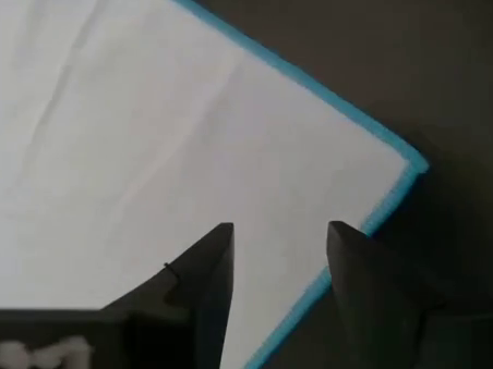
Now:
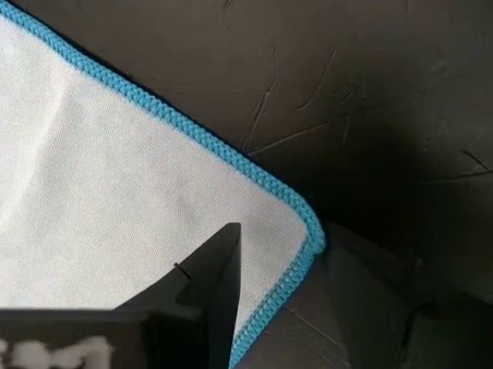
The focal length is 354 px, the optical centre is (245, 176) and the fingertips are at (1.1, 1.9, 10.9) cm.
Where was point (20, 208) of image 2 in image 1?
[181, 146]
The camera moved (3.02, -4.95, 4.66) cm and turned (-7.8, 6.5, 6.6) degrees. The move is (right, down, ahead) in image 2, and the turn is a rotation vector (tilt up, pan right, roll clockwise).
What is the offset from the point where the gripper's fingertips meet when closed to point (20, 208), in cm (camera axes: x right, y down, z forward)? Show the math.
Match in image 1: (181, 146)
Lens distortion: small
Without the rotation = (181, 146) rotated by (7.8, -6.5, -6.6) degrees = (131, 105)
Parallax in x = 131 - 20 = 111 px
Pixels from centre = 131 - 245 = -114 px
Depth = (focal length * move right - pixels from centre * move ahead) / parallax = (354 * 3.02 - (-114) * 4.66) / 111 = (1069.08 - (-531.24)) / 111 = 1600.32 / 111 = 14.4 cm
Right of the camera = (x - centre x) * depth / focal length = (20 - 245) * 14.4 / 354 = -9.2 cm
Down from the camera = (y - centre y) * depth / focal length = (208 - 176) * 14.4 / 354 = 1.3 cm
Offset = (right, down, depth) - fingertips = (-9.2, 1.3, 14.4) - (1.1, 1.9, 10.9) = (-10.3, -0.6, 3.5) cm
Between the fingers? no
